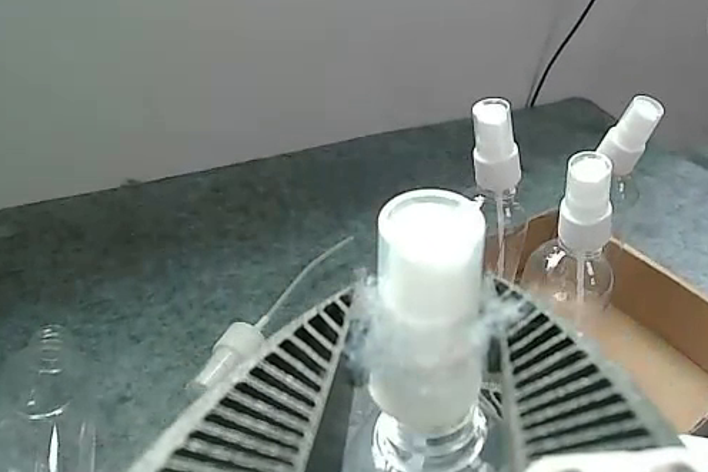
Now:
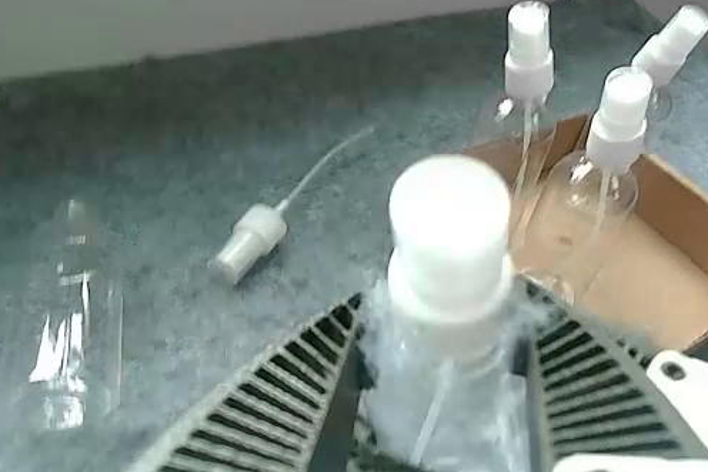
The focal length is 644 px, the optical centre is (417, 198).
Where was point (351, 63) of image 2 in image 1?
[329, 177]
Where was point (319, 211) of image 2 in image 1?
hidden
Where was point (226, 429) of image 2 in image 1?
on the gripper
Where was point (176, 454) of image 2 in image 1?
on the gripper
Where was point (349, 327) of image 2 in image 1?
on the gripper
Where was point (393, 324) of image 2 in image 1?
moved
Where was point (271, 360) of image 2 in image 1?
on the gripper
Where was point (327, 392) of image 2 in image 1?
on the gripper
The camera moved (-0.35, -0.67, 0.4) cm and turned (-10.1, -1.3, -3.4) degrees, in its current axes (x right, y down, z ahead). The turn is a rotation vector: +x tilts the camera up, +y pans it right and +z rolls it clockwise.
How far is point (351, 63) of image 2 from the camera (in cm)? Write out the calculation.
Match in image 1: (329, 177)
Lens distortion: small
With the camera's turn undone = (329, 177) rotated by (10.1, 1.3, 3.4) degrees = (347, 57)
Shift in y = 57 - 63 = -6 px, too small to triangulate
Depth by eye ≈ 53.2 cm
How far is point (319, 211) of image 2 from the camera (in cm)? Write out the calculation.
Match in image 1: hidden, so can't triangulate
Depth by eye ≈ 40.6 cm
